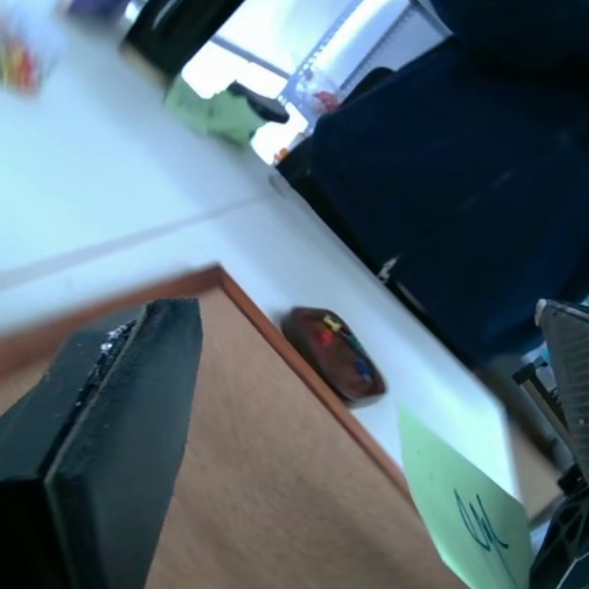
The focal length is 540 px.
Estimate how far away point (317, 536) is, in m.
0.27
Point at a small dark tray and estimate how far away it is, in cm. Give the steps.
Position in the image: (334, 353)
Endpoints: (294, 307), (374, 397)
Apparent span = √((374 - 294)² + (397 - 307)²) = 120 px
Physical span ≈ 9.5 cm
Distance = focal length · physical span / apparent span = 540 · 9.5 / 120 = 42.8 cm
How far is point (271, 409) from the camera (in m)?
0.32
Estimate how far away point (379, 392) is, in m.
0.44
